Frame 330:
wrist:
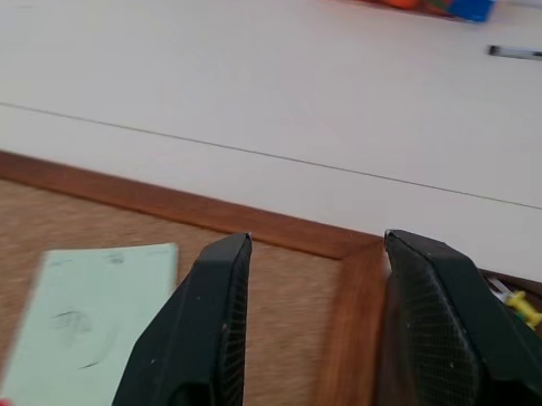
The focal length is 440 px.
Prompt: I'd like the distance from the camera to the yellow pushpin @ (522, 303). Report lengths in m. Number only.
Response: 0.168

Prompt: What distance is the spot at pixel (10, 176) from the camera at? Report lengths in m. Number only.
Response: 0.205

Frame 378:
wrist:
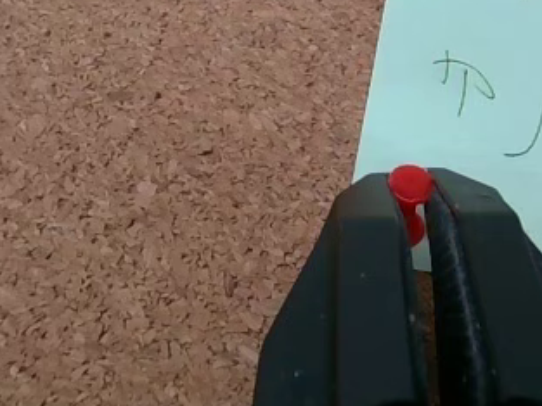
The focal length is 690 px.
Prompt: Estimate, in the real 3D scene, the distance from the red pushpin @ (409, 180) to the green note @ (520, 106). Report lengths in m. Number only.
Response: 0.037

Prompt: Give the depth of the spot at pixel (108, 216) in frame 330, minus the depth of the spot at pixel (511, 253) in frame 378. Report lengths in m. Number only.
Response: 0.117

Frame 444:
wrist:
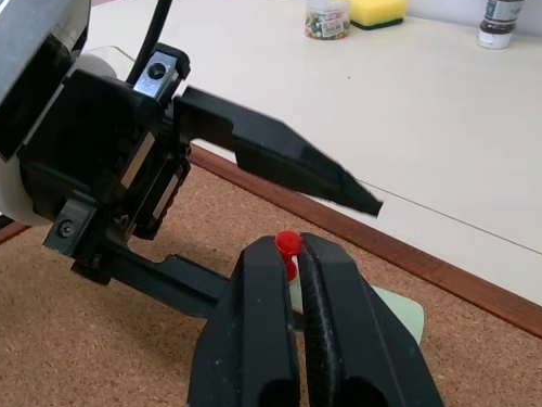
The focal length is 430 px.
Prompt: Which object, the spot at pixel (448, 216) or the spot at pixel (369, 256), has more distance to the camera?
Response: spot at pixel (448, 216)

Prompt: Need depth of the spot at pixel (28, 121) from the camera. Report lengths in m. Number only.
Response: 0.106

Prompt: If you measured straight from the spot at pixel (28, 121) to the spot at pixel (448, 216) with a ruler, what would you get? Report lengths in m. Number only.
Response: 0.257

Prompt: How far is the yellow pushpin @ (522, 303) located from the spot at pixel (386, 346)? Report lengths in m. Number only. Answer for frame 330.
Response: 0.060

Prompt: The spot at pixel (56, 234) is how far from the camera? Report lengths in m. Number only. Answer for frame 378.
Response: 0.107

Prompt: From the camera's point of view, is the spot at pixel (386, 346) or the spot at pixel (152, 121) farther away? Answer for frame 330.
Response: spot at pixel (152, 121)

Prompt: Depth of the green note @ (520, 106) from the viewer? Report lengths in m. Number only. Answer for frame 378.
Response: 0.119

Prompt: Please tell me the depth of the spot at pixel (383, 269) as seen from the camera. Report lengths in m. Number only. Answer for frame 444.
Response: 0.236

